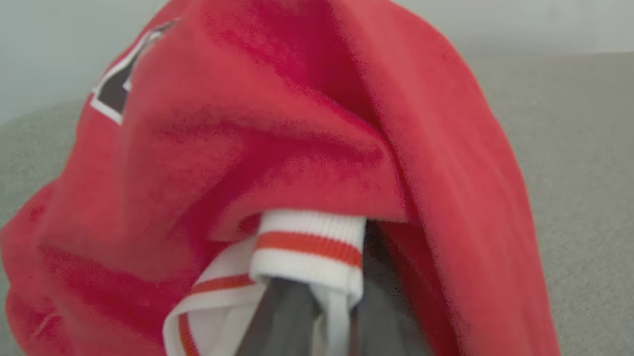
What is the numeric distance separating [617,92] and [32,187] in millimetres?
452

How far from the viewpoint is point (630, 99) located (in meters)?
0.31

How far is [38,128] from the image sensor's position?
266 mm

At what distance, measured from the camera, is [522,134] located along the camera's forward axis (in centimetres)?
26.3

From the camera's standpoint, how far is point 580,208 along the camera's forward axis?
0.22 meters

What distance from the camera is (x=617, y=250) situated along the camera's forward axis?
0.21 meters

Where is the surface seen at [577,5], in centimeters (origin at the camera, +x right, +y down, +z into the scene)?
(40.9, -27.3, 57.0)

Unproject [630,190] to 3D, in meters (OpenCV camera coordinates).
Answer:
(0.209, 0.008, 0.239)

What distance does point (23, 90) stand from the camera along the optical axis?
0.48m

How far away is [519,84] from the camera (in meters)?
0.30

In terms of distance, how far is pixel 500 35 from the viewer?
1.929 ft

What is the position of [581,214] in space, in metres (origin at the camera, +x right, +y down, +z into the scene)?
(0.161, 0.022, 0.221)

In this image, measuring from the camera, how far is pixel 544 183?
0.23 meters
